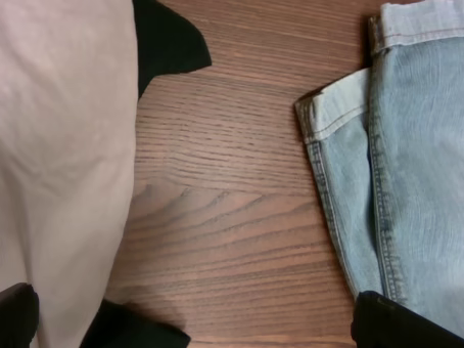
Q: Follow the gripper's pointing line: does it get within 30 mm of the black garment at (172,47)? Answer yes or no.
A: No
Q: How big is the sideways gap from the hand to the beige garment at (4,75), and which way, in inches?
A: Left: 4.6 in
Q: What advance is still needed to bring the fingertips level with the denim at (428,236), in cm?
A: Roughly 18.6 cm
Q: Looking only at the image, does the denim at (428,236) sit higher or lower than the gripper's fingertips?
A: Higher
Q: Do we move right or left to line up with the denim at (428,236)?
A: Right
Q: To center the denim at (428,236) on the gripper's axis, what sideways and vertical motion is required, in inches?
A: Right: 8.6 in, then down: 4.2 in
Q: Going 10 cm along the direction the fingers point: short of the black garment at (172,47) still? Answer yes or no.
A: Yes
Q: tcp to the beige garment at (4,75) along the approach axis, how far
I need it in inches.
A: Roughly 5.4 in
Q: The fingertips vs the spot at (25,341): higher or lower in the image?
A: Higher
